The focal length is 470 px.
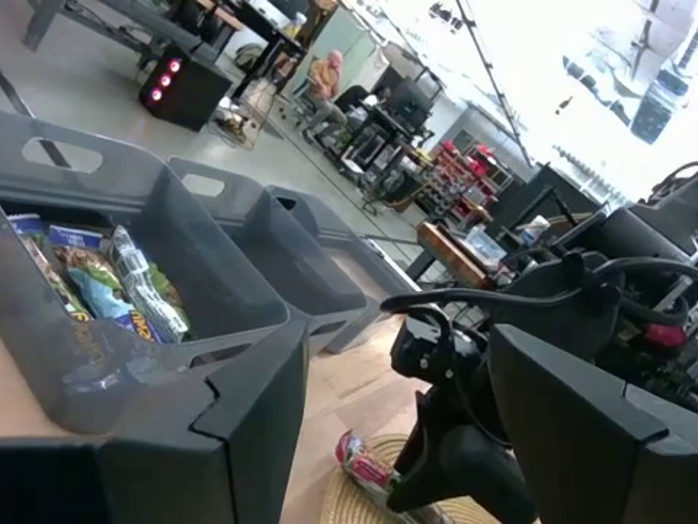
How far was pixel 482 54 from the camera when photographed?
4.359 metres

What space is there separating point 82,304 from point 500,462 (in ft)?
0.909

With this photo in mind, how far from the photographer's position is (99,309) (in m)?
0.303

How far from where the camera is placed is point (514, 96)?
437.1cm

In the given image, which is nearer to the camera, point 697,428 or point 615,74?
point 697,428

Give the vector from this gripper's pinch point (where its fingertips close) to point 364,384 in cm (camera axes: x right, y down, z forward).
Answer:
(0.3, 11.1, 39.2)

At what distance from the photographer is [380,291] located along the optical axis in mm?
598

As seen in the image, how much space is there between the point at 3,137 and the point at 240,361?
311mm

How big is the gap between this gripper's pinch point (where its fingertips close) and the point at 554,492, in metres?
0.043

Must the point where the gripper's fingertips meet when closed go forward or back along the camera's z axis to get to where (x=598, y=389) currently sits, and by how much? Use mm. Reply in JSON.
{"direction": "back", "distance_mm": 39}

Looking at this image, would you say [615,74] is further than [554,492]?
Yes

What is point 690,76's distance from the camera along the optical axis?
352.5 cm

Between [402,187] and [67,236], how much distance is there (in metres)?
4.258

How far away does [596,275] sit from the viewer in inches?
10.16

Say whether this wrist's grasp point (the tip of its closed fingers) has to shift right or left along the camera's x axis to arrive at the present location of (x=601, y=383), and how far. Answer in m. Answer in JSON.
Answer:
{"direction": "right", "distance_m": 0.026}

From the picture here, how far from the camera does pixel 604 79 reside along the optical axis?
408.4cm

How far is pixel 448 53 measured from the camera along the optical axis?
14.631ft

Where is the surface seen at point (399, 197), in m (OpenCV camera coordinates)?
(0.484, -0.619, 4.505)

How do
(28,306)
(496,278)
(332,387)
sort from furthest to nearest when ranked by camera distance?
(496,278), (332,387), (28,306)

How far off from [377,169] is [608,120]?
214.6 cm

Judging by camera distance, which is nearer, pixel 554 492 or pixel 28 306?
pixel 554 492

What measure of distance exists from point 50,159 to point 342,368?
31.9 cm

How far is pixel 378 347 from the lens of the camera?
59.9cm

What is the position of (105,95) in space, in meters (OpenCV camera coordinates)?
(-1.543, -1.057, 3.030)

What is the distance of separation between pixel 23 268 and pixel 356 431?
286 millimetres

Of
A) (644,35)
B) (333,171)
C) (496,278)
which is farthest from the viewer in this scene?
(333,171)

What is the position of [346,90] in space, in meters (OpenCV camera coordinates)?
(-0.016, -1.585, 4.377)
